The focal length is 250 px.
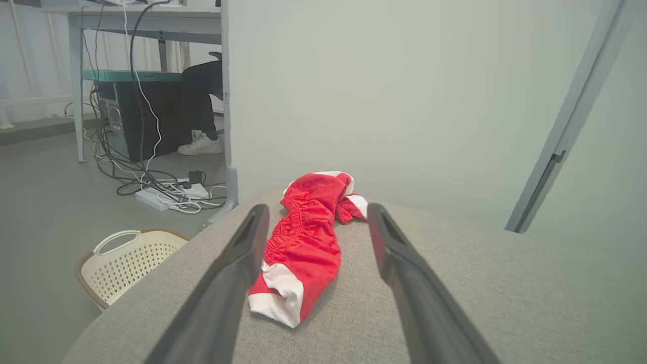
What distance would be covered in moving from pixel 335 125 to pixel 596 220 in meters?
0.807

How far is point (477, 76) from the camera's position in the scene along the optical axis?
0.649 metres

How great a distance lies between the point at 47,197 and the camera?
1.143 metres

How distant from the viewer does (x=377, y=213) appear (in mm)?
96

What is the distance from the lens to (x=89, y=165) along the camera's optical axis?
4.847ft

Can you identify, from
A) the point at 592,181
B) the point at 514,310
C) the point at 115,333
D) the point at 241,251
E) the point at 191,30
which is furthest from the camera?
the point at 191,30

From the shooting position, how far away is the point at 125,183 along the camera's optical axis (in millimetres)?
1316

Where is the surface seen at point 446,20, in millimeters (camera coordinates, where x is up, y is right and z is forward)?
(401, 318, 628)

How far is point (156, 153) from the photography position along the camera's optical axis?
5.490 feet

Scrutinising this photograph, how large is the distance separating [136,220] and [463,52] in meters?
1.325

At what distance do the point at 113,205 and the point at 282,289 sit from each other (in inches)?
50.96

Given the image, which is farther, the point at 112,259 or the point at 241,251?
the point at 112,259

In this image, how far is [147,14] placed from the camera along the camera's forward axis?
871 millimetres

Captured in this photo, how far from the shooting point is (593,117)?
603 millimetres

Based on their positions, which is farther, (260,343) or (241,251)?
(260,343)

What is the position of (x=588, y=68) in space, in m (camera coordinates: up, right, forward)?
(0.267, 0.649, 0.572)

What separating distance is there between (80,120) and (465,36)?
6.190ft

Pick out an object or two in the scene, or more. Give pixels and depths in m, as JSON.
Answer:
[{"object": "garment", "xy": [305, 242], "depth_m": 0.315}]
